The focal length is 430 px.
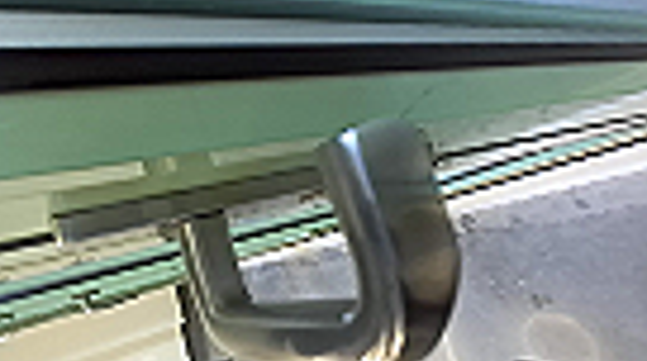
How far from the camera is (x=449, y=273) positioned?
0.08m

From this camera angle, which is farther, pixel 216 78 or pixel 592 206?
pixel 592 206

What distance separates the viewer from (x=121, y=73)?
116 millimetres

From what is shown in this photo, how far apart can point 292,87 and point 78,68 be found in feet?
0.21

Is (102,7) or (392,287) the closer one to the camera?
(392,287)

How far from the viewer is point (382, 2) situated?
17.0 centimetres

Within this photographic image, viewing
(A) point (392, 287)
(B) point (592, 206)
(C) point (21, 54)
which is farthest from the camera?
(B) point (592, 206)

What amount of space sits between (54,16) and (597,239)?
1.20m

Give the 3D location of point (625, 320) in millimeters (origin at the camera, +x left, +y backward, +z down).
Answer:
(-708, -1029, 330)

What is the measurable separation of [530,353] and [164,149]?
139.1 centimetres

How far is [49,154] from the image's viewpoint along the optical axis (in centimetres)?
10.6

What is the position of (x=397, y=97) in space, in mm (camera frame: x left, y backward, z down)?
(-29, -170, -33)

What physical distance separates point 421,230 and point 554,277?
49.19 inches

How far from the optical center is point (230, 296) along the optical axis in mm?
169

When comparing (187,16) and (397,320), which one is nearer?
(397,320)

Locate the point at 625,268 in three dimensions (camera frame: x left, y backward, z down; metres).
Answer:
(-0.696, -1.010, 0.203)

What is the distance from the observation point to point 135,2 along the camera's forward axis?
0.12 meters

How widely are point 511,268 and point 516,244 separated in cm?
7.7

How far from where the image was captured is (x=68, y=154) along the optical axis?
10.8 centimetres

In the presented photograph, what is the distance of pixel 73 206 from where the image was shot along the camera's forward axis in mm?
147

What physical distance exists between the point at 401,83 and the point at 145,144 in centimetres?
10.0

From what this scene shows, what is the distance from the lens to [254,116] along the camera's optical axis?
13.8 centimetres

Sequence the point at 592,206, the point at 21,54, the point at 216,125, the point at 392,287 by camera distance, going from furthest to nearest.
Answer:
the point at 592,206 > the point at 216,125 > the point at 21,54 > the point at 392,287
